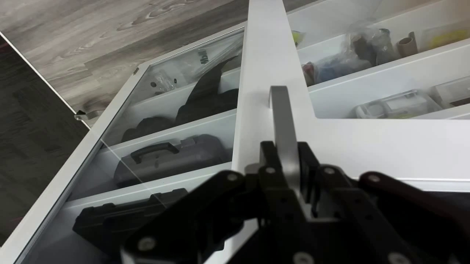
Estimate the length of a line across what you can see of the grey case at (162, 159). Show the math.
Actual size: about 33.3 cm
Endpoints: (115, 171), (222, 145)
Size in pixels = sqrt((222 - 115)^2 + (171 - 145)^2) = 110 px
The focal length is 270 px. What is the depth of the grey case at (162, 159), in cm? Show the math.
Distance from the camera = focal length * actual size / size in pixels = 270 * 33.3 / 110 = 81.7 cm
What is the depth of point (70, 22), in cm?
129.3
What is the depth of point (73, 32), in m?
1.324
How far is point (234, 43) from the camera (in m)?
1.161
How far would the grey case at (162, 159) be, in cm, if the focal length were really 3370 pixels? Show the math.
Distance from the camera = focal length * actual size / size in pixels = 3370 * 33.3 / 110 = 1020.2 cm
